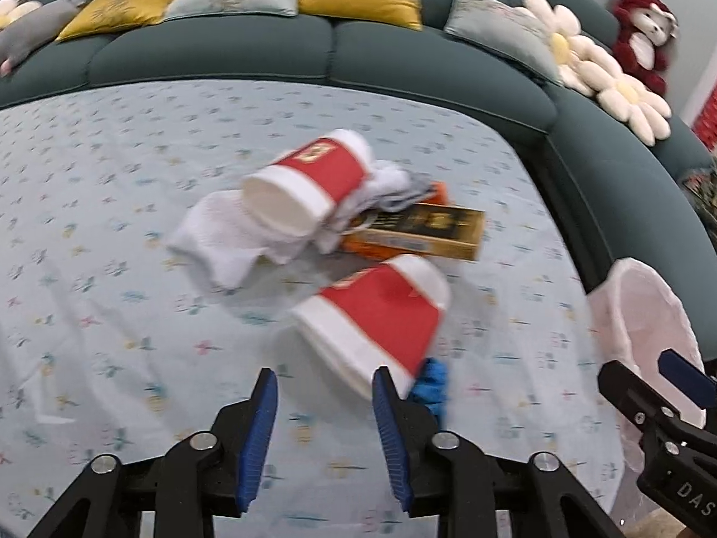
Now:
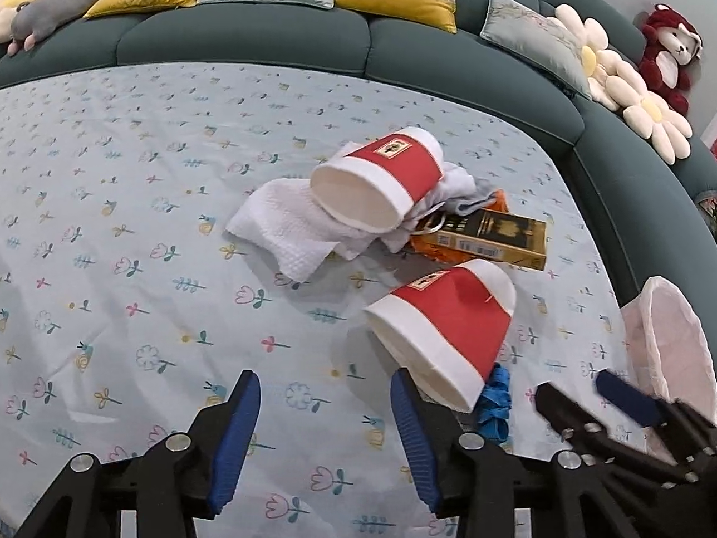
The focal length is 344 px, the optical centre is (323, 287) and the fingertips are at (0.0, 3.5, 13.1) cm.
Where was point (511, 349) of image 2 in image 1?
[452, 343]
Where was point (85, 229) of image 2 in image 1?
[49, 251]
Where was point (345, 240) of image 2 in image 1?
[276, 246]
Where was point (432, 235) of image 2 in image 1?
[359, 234]
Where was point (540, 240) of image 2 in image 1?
[474, 230]
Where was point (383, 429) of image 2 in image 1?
[312, 426]
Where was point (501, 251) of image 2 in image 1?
[429, 244]
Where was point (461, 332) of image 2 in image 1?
[384, 328]
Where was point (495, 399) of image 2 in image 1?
[427, 395]
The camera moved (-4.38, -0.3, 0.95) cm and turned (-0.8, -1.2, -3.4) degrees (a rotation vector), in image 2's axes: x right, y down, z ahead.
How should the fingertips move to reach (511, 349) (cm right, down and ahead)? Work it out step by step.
Match in image 1: (452, 343)
Lens distortion: too large to triangulate
Estimated depth ≈ 23.3 cm
Right of the camera ≈ 14.4 cm
Down from the camera ≈ 4.8 cm
Offset = (right, down, depth) - fingertips = (14.4, 4.8, 23.3) - (0.0, 3.5, 13.1) = (14.4, 1.3, 10.2) cm
Is that point where the fingertips would close? no
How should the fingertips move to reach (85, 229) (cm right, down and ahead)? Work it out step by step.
Match in image 1: (49, 251)
Lens distortion: too large to triangulate
Estimated depth ≈ 23.5 cm
Right of the camera ≈ -20.0 cm
Down from the camera ≈ -4.8 cm
Offset = (right, down, depth) - fingertips = (-20.0, -4.8, 23.5) - (0.0, 3.5, 13.1) = (-20.0, -8.3, 10.4) cm
Is that point where the fingertips would close? no
